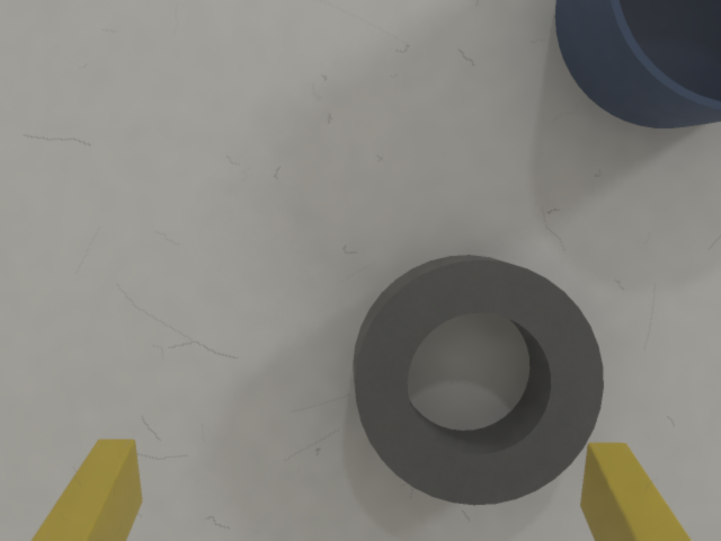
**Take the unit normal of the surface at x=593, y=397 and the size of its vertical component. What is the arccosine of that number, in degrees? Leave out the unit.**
0

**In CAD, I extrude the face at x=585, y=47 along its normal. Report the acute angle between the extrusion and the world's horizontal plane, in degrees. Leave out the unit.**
1

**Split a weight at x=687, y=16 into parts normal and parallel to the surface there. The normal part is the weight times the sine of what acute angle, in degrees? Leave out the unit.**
90

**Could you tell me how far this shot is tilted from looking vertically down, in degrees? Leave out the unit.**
5

